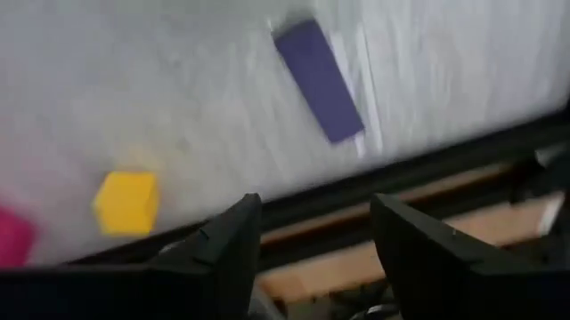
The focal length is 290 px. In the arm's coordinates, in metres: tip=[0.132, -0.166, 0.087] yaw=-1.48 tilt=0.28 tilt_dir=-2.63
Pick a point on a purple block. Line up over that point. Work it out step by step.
Purple block: pixel (320, 81)
Spot straight below the gripper: (282, 101)
Error right in the picture ≈ 0.021 m
Error up in the picture ≈ 0.018 m
Picture right, in the arm's axes = (cos(yaw), sin(yaw)) = (cos(-1.48), sin(-1.48)) = (0.091, -0.996)
Picture up, in the arm's axes = (-sin(yaw), cos(yaw)) = (0.996, 0.091)
Move = error right · picture right + error up · picture up = 0.021 · (0.091, -0.996) + 0.018 · (0.996, 0.091) = (0.020, -0.019) m
New position = tip + move = (0.132, -0.166) + (0.020, -0.019) = (0.152, -0.185) m
Distance to move = √(0.020² + (-0.019)²) = 0.028 m
Already lined up (within 0.02 m)? 0.028 ≥ 0.02, so no
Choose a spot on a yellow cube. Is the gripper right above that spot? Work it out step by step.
Yellow cube: pixel (127, 204)
Spot straight below the gripper: (282, 101)
Error right in the picture ≈ -0.102 m
Error up in the picture ≈ -0.051 m
Picture right, in the arm's axes = (cos(yaw), sin(yaw)) = (cos(-1.48), sin(-1.48)) = (0.091, -0.996)
Picture up, in the arm's axes = (-sin(yaw), cos(yaw)) = (0.996, 0.091)
Move = error right · picture right + error up · picture up = -0.102 · (0.091, -0.996) + (-0.051) · (0.996, 0.091) = (-0.060, 0.097) m
New position = tip + move = (0.132, -0.166) + (-0.060, 0.097) = (0.072, -0.069) m
Distance to move = √((-0.060)² + 0.097²) = 0.114 m
Lined up (within 0.02 m)? 0.114 ≥ 0.02, so no
